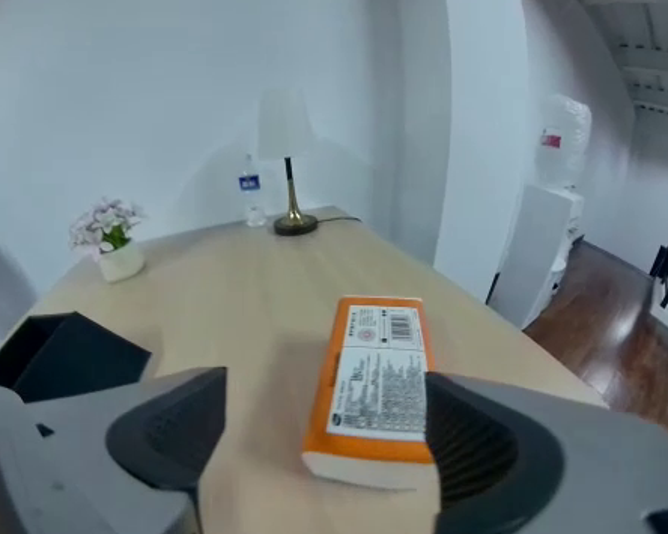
Camera-to-tissue pack range? Answer in a sentence. -> The tissue pack sits 151 millimeters from the camera.
Say the depth of the point at 190,194. Answer in a sentence. -> The distance from the camera to the point at 190,194 comes out to 650 millimeters.
